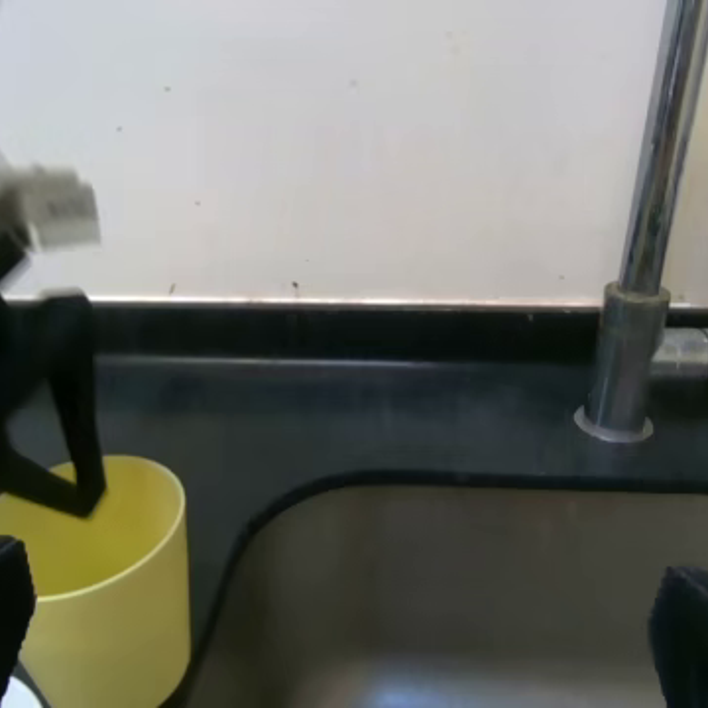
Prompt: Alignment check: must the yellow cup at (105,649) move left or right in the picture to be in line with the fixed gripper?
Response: right

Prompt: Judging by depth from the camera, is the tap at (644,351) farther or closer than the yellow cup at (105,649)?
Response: farther

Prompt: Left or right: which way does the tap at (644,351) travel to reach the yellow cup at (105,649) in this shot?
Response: left

